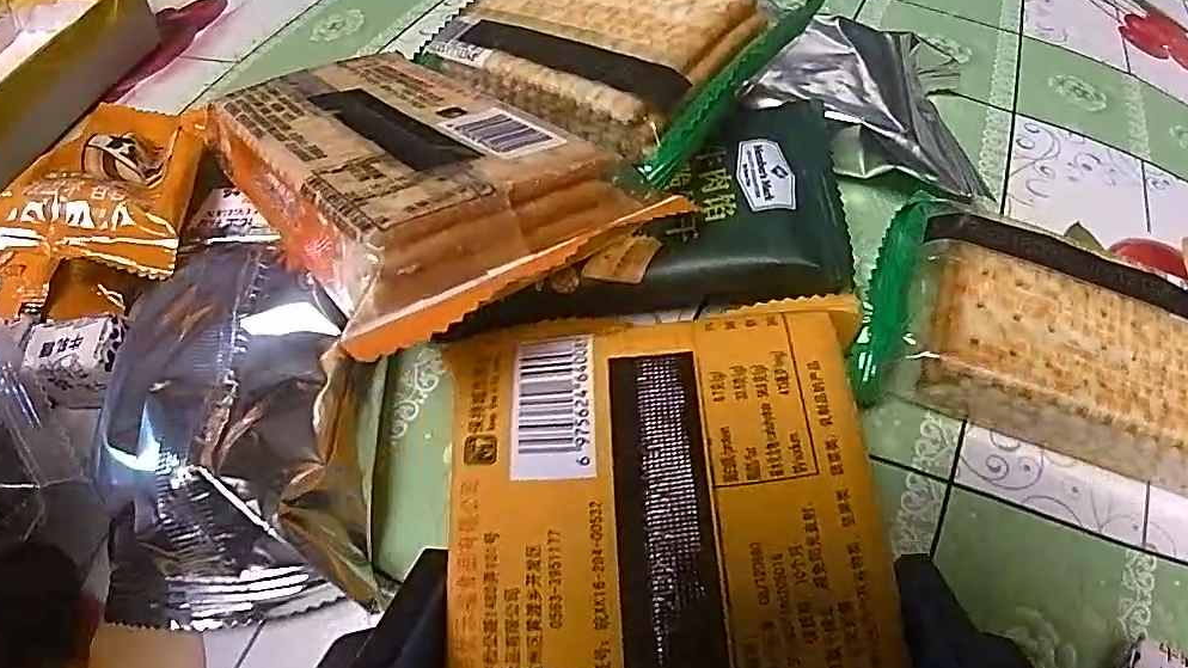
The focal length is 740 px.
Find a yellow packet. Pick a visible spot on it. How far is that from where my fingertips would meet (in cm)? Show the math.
Where the fingertips would meet: at (678, 575), depth ≈ 12.9 cm
Yellow packet: at (675, 630), depth ≈ 10.0 cm
Forward = object depth - fingertip depth = 10.0 - 12.9 = -2.9 cm
Right of the fingertips ≈ -0.1 cm
Down from the fingertips ≈ 0.0 cm
Distance = √(forward² + right² + down²) = √((-2.9)² + (-0.1)² + 0.0²) = 2.9 cm
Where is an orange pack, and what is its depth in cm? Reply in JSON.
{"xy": [104, 203], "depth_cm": 13.3}
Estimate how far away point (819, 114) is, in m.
0.162
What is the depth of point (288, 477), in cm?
11.2
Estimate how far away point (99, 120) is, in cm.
16.1
